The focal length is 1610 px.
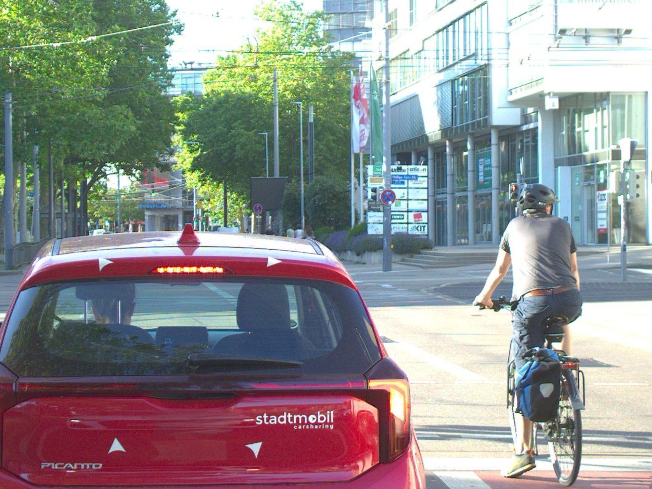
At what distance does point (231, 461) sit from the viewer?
5.08 m

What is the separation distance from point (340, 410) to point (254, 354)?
33cm

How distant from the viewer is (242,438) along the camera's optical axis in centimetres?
509

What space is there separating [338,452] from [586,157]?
6867cm

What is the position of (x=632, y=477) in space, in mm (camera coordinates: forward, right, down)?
(10079, 1902, 1435)

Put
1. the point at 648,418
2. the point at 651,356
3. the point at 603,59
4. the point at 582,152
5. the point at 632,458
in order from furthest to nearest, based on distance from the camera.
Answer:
the point at 582,152 > the point at 603,59 > the point at 651,356 > the point at 648,418 > the point at 632,458

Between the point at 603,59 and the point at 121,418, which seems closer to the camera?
the point at 121,418

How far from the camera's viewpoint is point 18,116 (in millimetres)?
63646

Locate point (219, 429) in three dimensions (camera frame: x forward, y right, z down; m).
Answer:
(5.09, -0.34, 0.58)

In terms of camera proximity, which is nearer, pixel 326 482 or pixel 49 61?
pixel 326 482

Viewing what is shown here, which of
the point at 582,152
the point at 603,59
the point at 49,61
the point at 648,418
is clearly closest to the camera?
the point at 648,418

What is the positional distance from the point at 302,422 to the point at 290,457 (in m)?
0.12

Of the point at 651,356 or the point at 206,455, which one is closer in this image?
the point at 206,455

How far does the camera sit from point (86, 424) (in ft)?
16.7

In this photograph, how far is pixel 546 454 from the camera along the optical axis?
387 inches

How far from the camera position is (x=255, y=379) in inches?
203

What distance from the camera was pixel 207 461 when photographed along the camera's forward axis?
5.10 metres

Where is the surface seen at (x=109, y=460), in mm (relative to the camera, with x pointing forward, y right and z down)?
(5058, -681, 677)

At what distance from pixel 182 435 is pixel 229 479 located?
0.21m

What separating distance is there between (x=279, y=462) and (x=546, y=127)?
7557 centimetres

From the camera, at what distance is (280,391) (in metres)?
5.14

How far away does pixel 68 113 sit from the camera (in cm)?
6456

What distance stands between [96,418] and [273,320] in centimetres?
67
